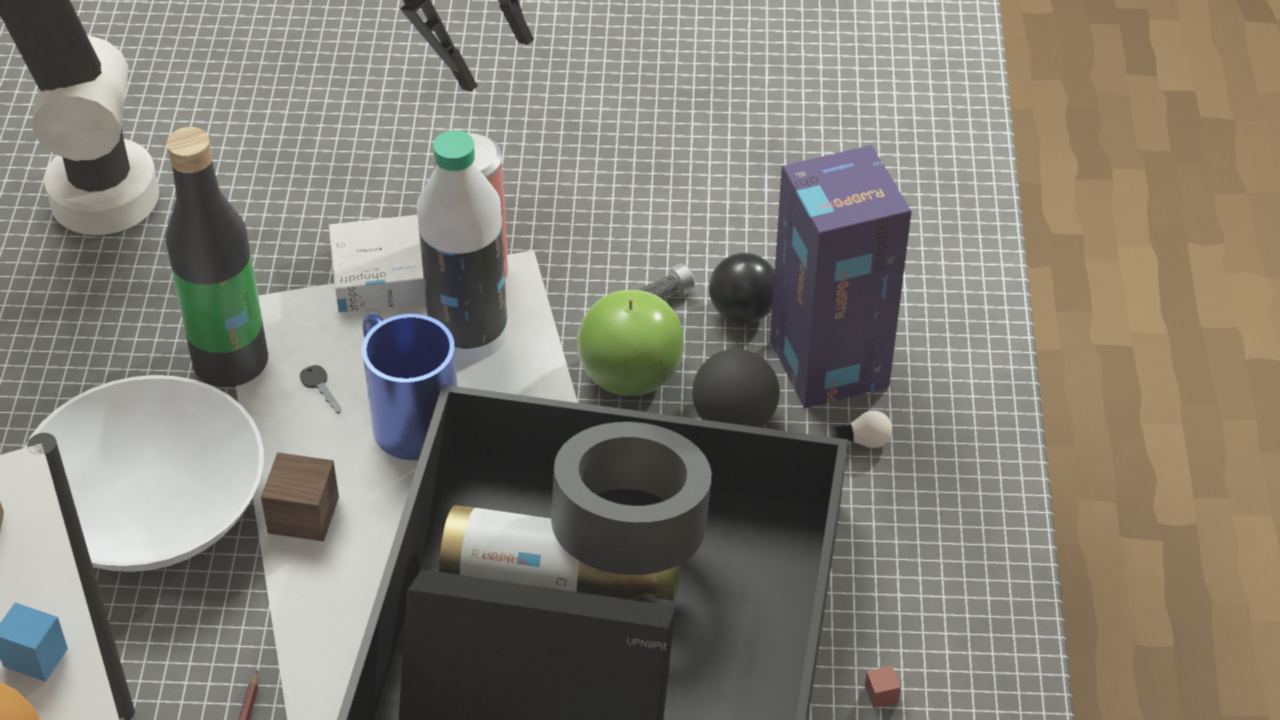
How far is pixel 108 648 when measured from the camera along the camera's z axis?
59.15 inches

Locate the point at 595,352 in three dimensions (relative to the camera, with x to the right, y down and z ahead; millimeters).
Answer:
(-34, -6, 1723)

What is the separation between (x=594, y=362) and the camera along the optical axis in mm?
1727

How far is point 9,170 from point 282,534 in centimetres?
48.1

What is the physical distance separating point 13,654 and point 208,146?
1.636 feet

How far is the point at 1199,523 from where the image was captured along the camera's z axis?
9.044 ft

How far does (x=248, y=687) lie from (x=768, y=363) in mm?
456

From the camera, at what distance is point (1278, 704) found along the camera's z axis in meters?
2.58

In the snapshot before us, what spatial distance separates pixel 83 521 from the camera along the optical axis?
167.5 cm

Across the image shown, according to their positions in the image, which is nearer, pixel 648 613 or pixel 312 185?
pixel 648 613

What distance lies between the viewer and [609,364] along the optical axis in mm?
1719

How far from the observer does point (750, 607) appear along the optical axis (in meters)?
1.63

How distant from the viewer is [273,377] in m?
1.78

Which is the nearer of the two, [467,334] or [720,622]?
[720,622]

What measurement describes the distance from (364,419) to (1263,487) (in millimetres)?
1438

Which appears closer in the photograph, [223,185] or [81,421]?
[81,421]

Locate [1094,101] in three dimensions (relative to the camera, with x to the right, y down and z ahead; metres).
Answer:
(0.656, -0.373, 3.275)
